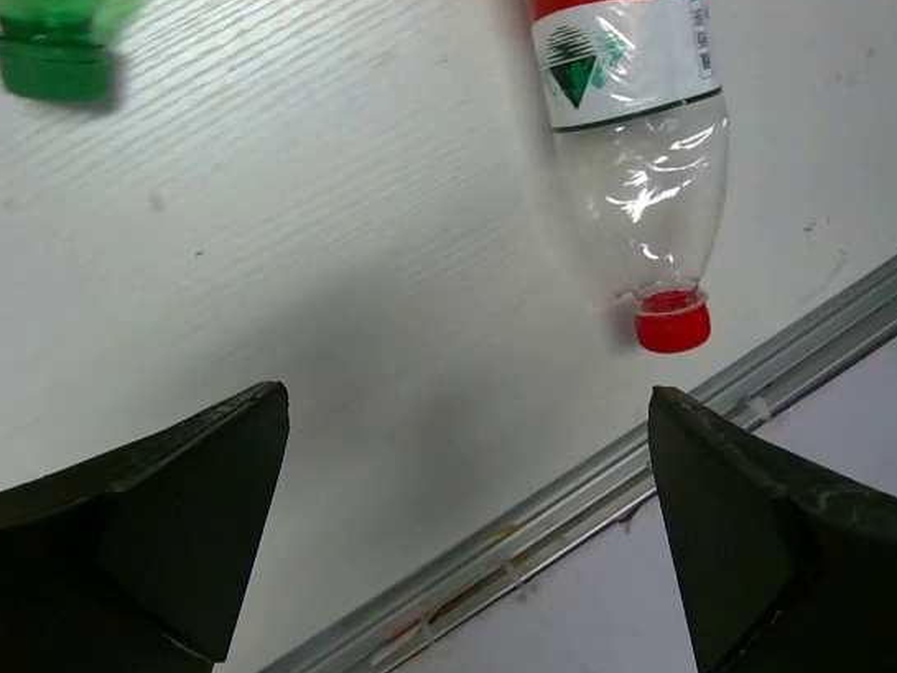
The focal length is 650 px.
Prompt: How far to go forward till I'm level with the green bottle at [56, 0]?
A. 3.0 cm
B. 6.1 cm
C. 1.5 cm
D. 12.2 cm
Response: D

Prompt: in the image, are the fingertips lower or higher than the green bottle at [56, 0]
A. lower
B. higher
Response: A

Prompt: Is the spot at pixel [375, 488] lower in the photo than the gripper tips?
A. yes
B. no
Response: A

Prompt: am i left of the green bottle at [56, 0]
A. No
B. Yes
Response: A

